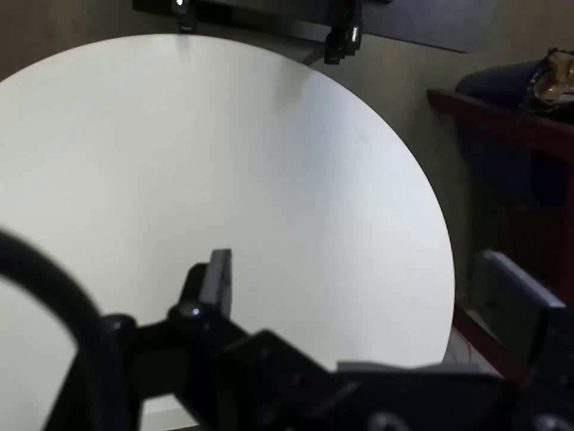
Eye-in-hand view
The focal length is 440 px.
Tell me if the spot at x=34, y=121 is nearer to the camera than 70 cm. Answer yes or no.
Yes.
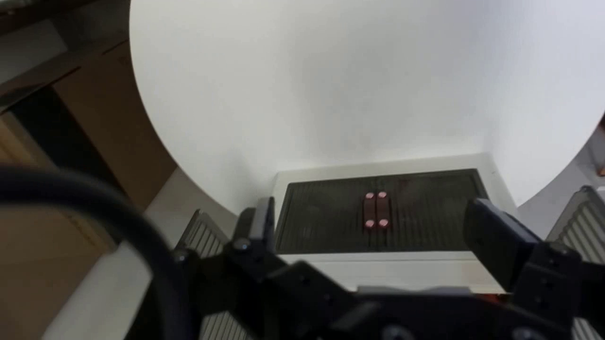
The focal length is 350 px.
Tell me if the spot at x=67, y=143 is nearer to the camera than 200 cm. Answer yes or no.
Yes.
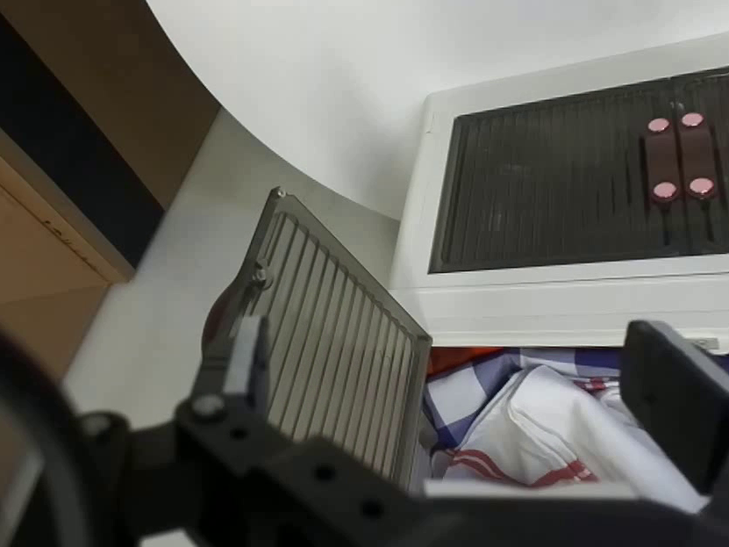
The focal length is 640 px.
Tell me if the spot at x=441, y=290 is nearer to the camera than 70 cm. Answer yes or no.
Yes.
